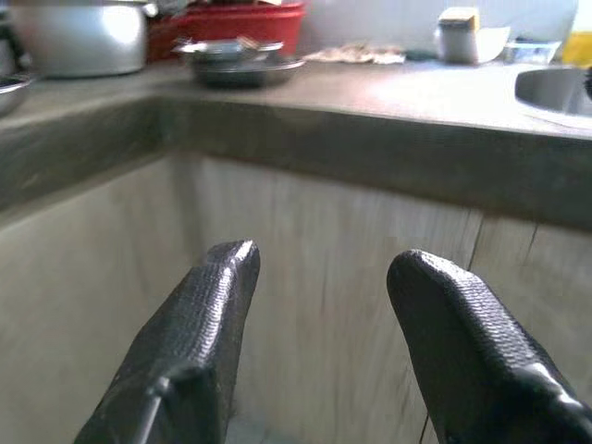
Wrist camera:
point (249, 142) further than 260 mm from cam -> Yes.
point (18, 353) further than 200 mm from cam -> Yes.
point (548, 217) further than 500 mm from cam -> No.
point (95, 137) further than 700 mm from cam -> No.
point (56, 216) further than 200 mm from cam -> Yes.
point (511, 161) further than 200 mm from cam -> Yes.
